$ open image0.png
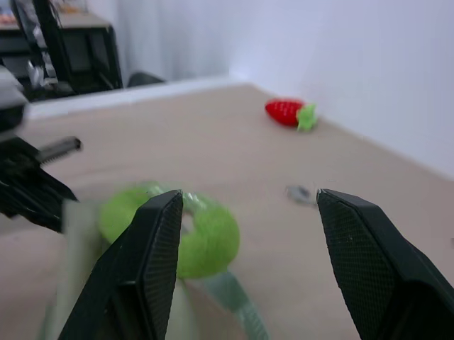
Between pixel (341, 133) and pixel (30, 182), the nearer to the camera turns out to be pixel (30, 182).
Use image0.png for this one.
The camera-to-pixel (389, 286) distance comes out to 6.1 cm.
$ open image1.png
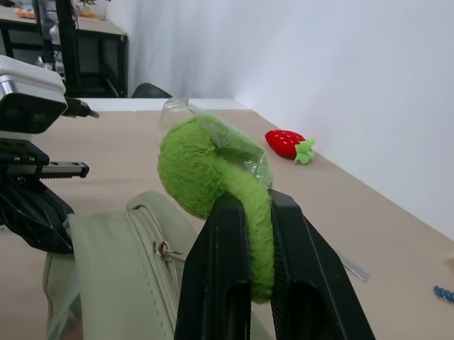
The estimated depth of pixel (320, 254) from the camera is 6.4 cm.
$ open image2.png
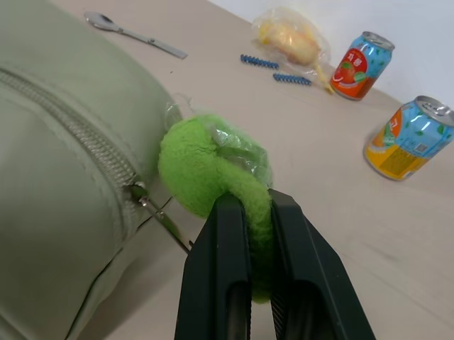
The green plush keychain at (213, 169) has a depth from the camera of 9.4 cm.
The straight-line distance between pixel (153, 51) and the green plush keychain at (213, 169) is 35.3 cm.
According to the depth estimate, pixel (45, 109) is 9.4 cm from the camera.
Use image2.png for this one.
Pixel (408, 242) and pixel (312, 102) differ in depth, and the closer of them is pixel (408, 242).
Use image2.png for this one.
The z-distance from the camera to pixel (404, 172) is 33.3 cm.
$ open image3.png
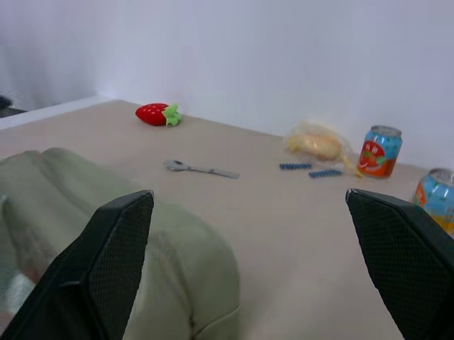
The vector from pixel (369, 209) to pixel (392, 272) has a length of 2.0 cm.
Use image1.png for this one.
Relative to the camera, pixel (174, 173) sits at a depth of 9.5 cm.
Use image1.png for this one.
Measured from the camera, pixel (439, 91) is 47.9 cm away.
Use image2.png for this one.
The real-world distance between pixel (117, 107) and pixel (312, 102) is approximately 37.0 cm.
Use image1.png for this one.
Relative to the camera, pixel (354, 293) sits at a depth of 5.9 cm.
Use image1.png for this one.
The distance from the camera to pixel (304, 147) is 63.8 cm.
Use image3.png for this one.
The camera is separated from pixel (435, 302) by 6.1 cm.
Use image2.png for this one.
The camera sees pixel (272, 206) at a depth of 7.8 cm.
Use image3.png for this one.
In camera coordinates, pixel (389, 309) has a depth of 7.8 cm.
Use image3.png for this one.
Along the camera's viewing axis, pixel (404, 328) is 7.1 cm out.
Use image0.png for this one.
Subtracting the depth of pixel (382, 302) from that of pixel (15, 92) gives 13.1 cm.
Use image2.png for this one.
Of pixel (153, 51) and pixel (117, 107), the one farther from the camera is pixel (153, 51).
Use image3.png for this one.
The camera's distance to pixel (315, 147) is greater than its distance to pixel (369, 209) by 47.8 cm.
